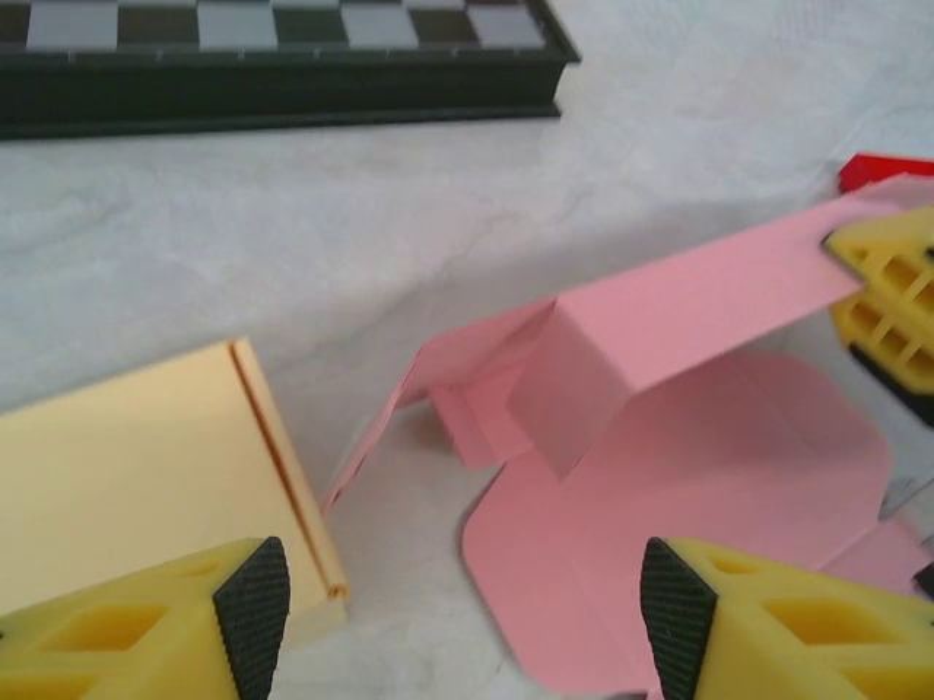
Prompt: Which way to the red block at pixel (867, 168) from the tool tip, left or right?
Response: Right.

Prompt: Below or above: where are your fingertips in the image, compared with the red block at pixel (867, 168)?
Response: Below.

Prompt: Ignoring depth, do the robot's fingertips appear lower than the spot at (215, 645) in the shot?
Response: No.

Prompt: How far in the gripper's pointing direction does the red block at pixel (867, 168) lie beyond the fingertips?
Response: Roughly 32.0 centimetres.

